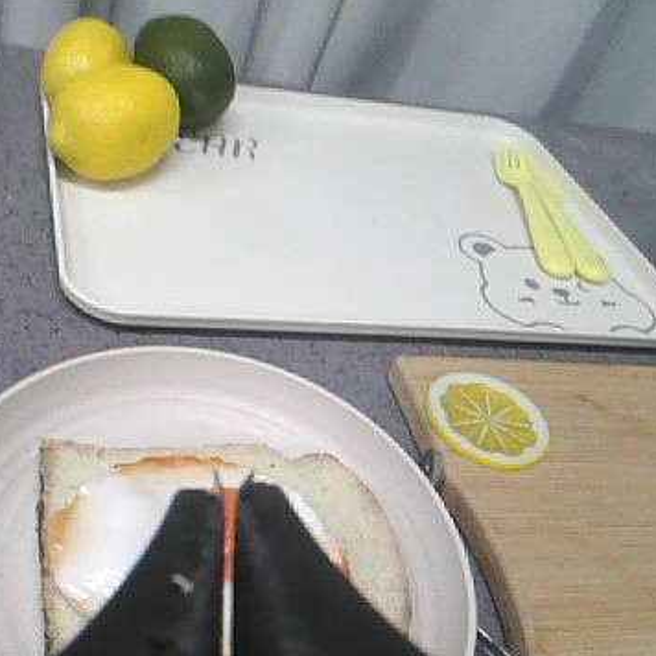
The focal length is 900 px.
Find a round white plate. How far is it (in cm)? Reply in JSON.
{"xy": [128, 395], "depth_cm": 38.9}
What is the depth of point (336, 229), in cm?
55.2
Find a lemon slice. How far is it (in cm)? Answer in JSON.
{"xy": [480, 413], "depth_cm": 42.1}
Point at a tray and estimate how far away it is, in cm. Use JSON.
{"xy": [325, 214], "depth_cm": 56.2}
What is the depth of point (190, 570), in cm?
9.6
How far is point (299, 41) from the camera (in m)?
0.687
